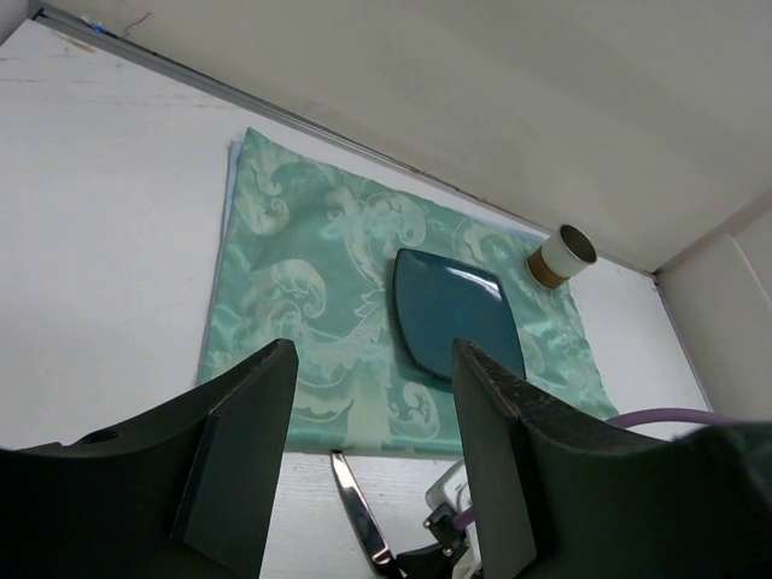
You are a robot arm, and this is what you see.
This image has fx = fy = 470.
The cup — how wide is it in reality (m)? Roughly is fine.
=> ~0.07 meters
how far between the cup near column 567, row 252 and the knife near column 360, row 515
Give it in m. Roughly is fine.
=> ~0.48 meters
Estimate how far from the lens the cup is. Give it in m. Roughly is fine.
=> ~0.69 meters
